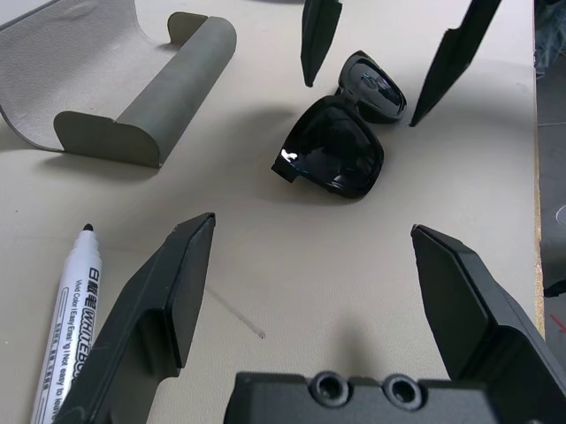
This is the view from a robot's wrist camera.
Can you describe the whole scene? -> A pale table is seen from a gripper's camera, with dark gripper fingers at the bottom and dark pointed parts reaching in from the top. Black sunglasses lie near the upper middle, an open grey case is at the upper left, and a white marker is at the lower left. The table's edge and a dark floor are visible on the right.
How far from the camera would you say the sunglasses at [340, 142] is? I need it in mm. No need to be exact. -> Its depth is about 193 mm.
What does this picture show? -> A robot gripper is over a pale tabletop that holds a pair of black sunglasses, an open grey case and a white marker.
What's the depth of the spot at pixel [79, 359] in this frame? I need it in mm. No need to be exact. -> Close to 114 mm.
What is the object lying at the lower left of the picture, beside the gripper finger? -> It is a white marker pen with black printing on its side.
